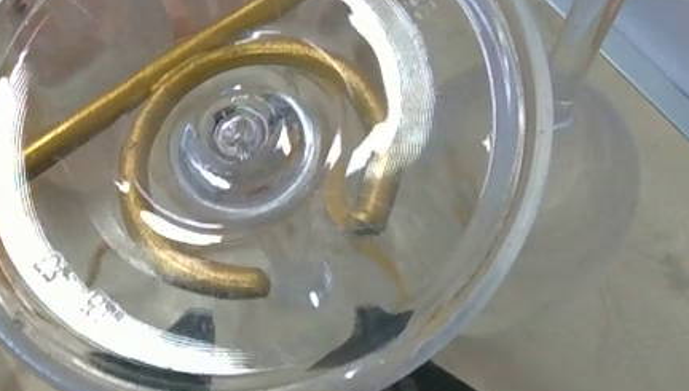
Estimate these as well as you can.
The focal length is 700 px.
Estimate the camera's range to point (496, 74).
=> 3.2 in
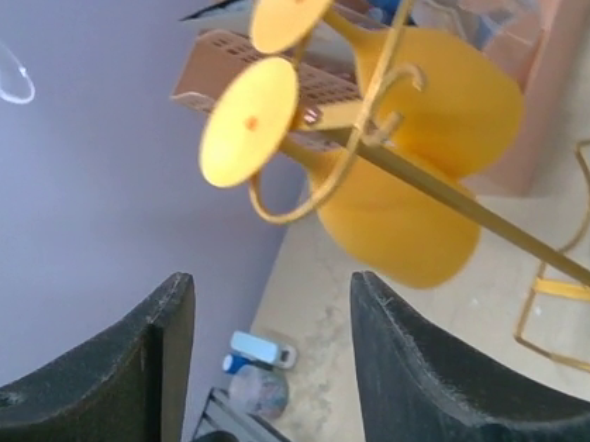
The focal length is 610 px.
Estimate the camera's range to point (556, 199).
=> 22.3 in
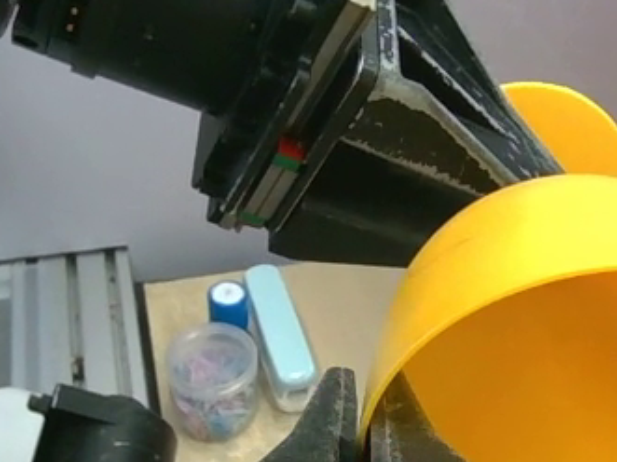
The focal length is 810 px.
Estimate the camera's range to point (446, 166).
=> 8.0 in
